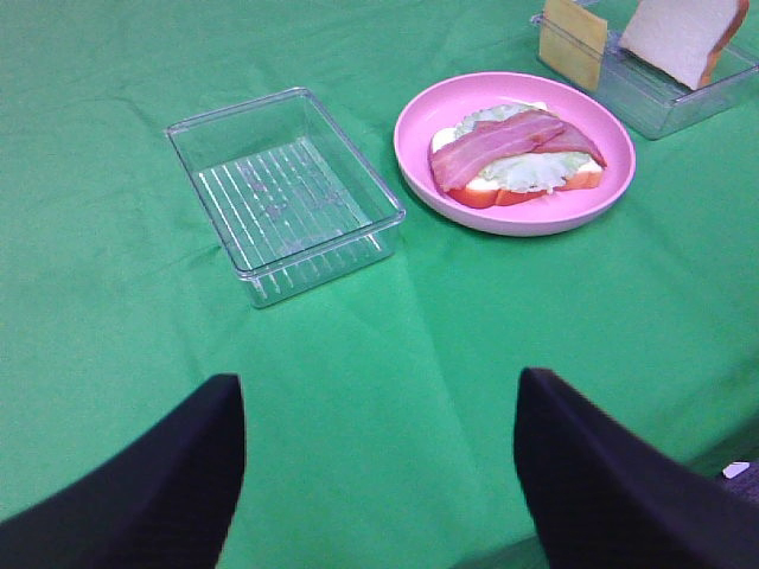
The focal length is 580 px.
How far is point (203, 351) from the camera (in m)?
0.415
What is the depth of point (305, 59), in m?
0.666
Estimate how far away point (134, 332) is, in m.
0.425
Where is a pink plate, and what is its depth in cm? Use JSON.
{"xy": [441, 106], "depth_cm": 58.0}
